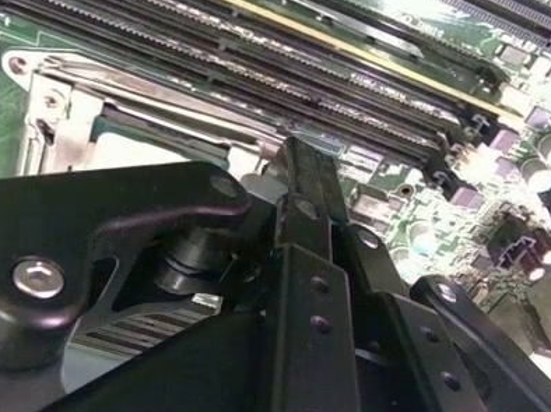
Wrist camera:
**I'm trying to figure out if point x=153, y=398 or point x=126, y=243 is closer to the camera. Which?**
point x=153, y=398

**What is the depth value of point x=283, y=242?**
approximately 10.4 centimeters

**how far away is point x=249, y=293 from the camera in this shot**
approximately 10.2 centimeters

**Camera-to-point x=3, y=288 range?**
approximately 6.6 centimeters

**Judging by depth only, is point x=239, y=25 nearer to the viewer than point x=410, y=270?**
yes

